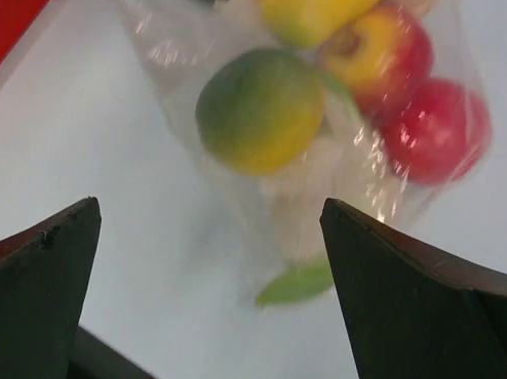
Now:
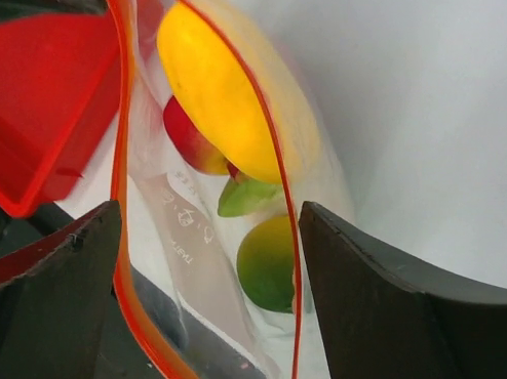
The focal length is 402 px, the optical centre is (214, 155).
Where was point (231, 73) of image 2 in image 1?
moved
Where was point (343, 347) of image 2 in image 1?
on the gripper
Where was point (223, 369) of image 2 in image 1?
out of view
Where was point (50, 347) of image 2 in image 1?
on the gripper
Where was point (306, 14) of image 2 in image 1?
out of view
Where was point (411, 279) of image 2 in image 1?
on the gripper
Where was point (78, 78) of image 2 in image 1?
out of view
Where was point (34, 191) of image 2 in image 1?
out of view
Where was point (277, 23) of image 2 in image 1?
out of view
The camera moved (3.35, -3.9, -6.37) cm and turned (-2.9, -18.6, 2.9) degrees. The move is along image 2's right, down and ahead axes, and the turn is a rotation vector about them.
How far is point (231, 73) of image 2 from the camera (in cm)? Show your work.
Match in image 1: it moved, so can't triangulate
Depth by eye ≈ 19.3 cm
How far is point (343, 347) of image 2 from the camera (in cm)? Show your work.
Match in image 1: it moves with the camera, so can't triangulate
Depth by eye ≈ 10.1 cm
